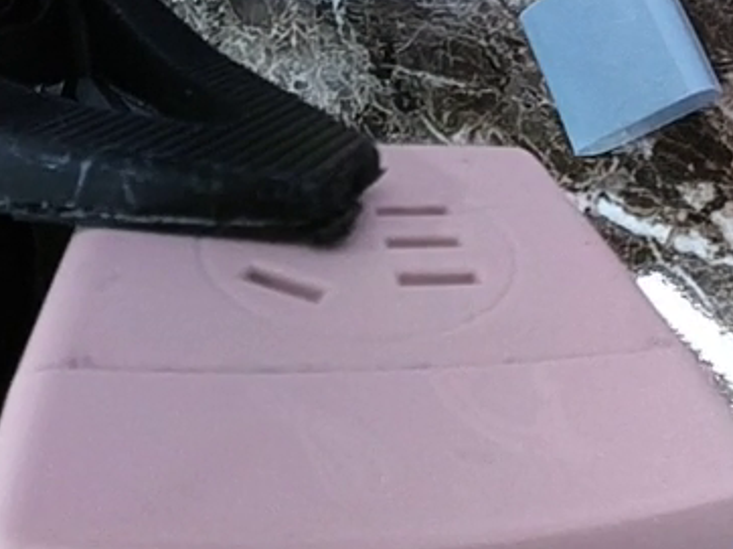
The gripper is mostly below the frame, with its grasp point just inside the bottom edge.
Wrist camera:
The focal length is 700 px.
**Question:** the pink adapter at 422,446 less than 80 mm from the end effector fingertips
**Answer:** Yes.

